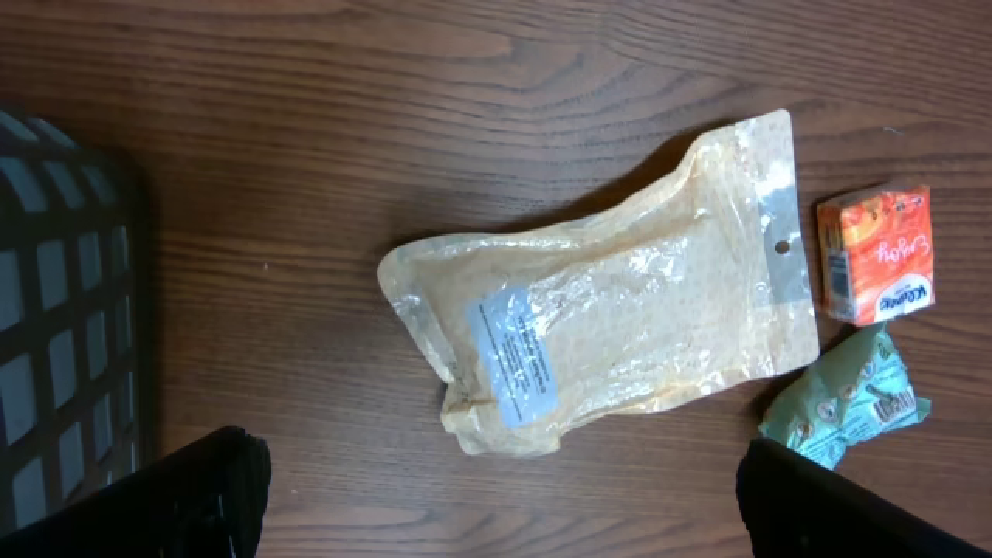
Can you measure the teal packet at (853,400) to the small orange packet at (876,234) (mm)? No need to be exact. Reply in plain English.
=> A string stretched from the teal packet at (853,400) to the small orange packet at (876,234) would measure 99 mm.
Check the length of the small orange packet at (876,234). (Unit: mm) No need to be exact. Reply in plain English.
=> Lengthwise, the small orange packet at (876,234) comes in at around 78 mm.
what depth is the teal packet at (853,400) at
(Unit: mm) No need to be exact. Reply in plain English.
=> The distance between the lens and the teal packet at (853,400) is 298 mm.
